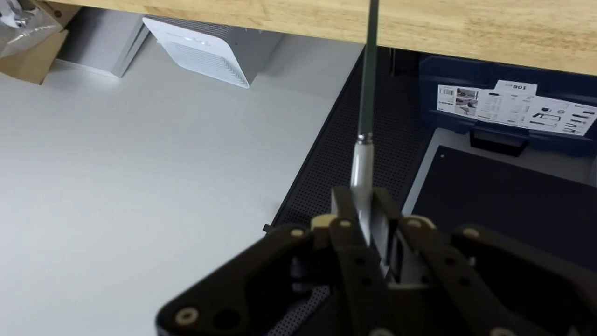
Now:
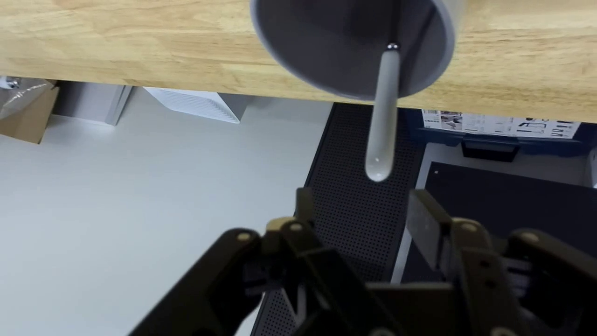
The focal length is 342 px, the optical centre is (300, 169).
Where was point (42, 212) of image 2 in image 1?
[35, 154]
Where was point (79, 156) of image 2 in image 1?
[80, 103]
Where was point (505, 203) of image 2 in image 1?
[507, 193]
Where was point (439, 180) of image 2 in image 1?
[443, 165]
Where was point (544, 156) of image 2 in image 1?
[551, 154]
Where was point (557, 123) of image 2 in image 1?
[572, 117]
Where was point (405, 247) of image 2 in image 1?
hidden
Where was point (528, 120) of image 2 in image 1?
[543, 111]
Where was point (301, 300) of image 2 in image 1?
on the gripper
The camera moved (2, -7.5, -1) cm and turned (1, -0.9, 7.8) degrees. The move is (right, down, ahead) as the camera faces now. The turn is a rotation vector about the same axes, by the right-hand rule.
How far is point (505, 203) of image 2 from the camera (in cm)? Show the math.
In image 1: (507, 193)
Lens distortion: small
Without the rotation = (507, 193) rotated by (-1, 0.9, -7.8) degrees = (516, 170)
Parallax in y = 170 - 203 = -33 px
Pixels from centre = 170 - 169 = 1 px
Depth = (focal length × move down - pixels from centre × move ahead) / parallax = (342 × (-7.5) - 1 × (-1)) / (-33) = (-2565 - (-1)) / (-33) = -2564 / (-33) = 77.7 cm
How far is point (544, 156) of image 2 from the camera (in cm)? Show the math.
In image 1: (551, 154)
Lens distortion: small
Without the rotation = (551, 154) rotated by (-1, 0.9, -7.8) degrees = (555, 125)
Parallax in y = 125 - 156 = -31 px
Pixels from centre = 125 - 169 = -44 px
Depth = (focal length × move down - pixels from centre × move ahead) / parallax = (342 × (-7.5) - (-44) × (-1)) / (-31) = (-2565 - 44) / (-31) = -2609 / (-31) = 84.2 cm
